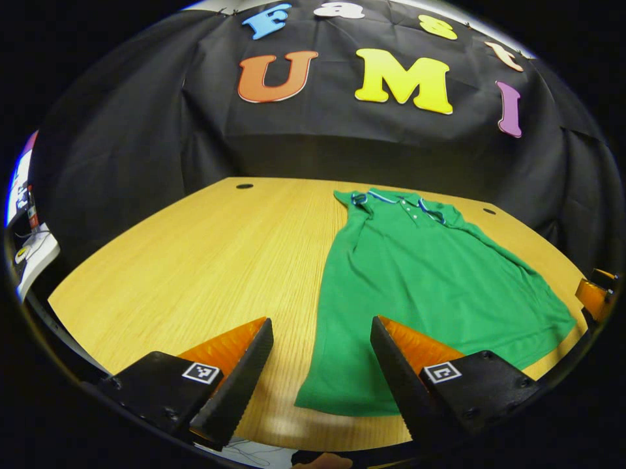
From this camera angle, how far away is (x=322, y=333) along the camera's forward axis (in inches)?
6.50

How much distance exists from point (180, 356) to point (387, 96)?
788 millimetres

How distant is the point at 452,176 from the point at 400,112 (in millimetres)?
317

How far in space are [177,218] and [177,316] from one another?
11.33 inches

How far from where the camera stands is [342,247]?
285 millimetres

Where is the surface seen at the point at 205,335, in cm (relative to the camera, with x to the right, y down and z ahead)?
(-10.3, 10.6, 15.7)

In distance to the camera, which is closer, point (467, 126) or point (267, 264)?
point (267, 264)

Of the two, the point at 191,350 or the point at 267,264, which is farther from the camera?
the point at 267,264

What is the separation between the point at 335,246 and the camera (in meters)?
0.287

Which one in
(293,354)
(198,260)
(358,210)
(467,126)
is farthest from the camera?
(467,126)

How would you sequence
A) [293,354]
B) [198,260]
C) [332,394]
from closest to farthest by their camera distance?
[332,394] → [293,354] → [198,260]

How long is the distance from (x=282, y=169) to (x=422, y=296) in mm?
634

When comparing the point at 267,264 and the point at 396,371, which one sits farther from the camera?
the point at 267,264

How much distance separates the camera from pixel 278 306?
0.199m

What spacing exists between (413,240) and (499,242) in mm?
232

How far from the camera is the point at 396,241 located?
0.305m

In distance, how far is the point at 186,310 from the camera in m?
0.180

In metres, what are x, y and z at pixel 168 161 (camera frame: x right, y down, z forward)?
(-0.558, -0.319, 0.613)

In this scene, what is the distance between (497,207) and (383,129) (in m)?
0.593

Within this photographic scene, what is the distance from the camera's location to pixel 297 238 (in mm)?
322

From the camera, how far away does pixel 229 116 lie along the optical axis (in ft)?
1.967

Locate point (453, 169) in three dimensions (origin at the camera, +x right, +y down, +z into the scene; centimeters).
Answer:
(49.0, -26.7, 58.2)

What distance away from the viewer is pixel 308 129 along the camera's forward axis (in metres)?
0.600
